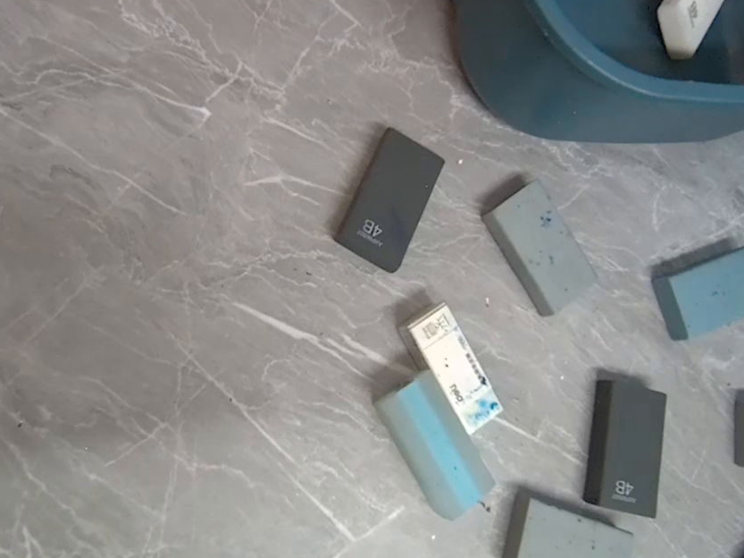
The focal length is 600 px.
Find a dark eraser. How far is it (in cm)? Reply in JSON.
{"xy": [391, 196], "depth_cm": 21.9}
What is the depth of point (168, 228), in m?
0.210
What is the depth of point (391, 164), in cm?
22.1
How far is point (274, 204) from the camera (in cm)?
21.9
